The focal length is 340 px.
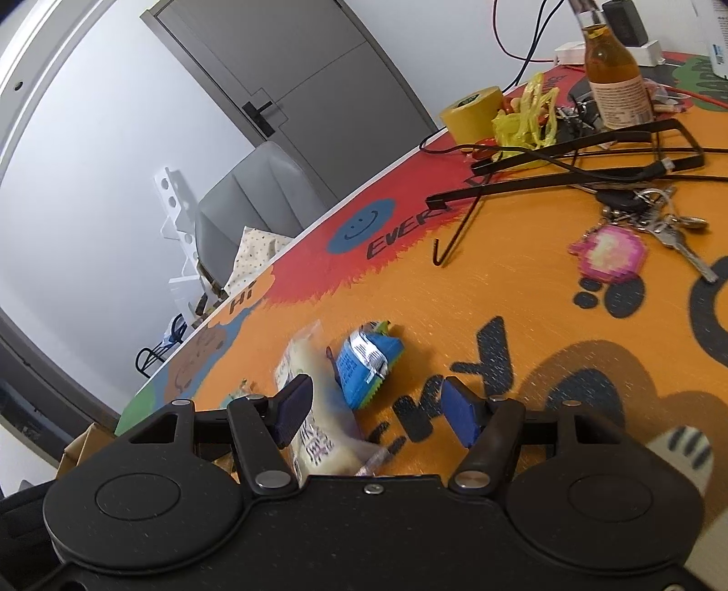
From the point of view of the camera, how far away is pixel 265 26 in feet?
4.33

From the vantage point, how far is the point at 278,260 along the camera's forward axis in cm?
50.1

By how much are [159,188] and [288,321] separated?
1.85 m

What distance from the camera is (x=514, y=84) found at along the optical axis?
46.0 cm

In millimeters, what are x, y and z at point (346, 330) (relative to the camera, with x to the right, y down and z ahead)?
(-21, 24, 264)

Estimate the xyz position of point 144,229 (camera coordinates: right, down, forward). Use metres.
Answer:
(-1.423, -0.438, 1.740)

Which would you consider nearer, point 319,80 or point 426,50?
point 426,50

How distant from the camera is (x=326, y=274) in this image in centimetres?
35.7

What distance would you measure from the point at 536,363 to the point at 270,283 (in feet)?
1.24

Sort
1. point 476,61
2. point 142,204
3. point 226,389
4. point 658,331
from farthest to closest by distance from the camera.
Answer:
point 142,204
point 476,61
point 226,389
point 658,331

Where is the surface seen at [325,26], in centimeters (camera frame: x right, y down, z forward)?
(-26.1, -148.7, 138.8)

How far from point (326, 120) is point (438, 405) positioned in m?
1.87

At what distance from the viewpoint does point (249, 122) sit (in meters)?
1.60

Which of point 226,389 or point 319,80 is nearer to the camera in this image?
point 226,389

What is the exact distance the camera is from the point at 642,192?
151mm

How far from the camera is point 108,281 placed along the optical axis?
1.83 m

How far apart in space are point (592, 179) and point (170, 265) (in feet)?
7.38

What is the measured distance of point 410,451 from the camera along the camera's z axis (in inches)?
6.25

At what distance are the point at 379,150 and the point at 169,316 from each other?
1.76 metres

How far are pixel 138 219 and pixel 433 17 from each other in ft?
6.31

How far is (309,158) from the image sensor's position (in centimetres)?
178.0

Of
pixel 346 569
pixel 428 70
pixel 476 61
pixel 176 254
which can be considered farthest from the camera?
pixel 176 254

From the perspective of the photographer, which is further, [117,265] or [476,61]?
[117,265]
